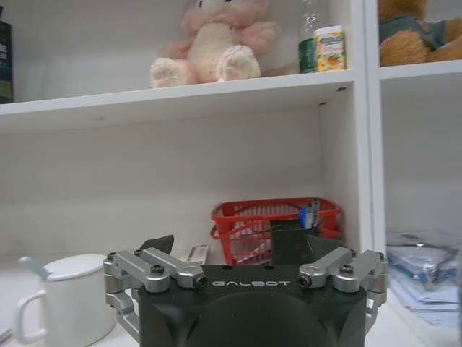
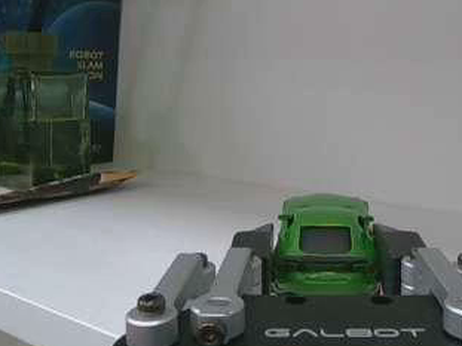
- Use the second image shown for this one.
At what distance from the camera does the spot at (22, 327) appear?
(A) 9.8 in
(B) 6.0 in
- A
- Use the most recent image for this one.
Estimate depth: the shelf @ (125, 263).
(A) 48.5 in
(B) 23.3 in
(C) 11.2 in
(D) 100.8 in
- C
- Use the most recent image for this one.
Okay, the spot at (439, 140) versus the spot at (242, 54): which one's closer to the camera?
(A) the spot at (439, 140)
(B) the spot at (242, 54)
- A
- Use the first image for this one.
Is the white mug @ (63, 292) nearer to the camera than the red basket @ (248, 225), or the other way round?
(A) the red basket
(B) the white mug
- B
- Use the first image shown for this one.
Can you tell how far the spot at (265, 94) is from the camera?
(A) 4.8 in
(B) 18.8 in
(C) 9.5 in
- B
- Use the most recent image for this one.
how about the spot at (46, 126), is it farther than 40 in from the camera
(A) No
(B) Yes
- A
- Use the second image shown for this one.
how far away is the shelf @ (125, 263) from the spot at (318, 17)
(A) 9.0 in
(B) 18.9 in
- A
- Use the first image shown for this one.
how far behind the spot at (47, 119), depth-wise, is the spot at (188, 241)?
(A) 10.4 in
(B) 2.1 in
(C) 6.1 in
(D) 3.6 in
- C
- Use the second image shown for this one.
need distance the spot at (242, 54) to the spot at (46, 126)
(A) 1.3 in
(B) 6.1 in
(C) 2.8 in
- B
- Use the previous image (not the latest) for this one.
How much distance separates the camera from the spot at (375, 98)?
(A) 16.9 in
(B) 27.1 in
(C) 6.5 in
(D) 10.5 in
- A
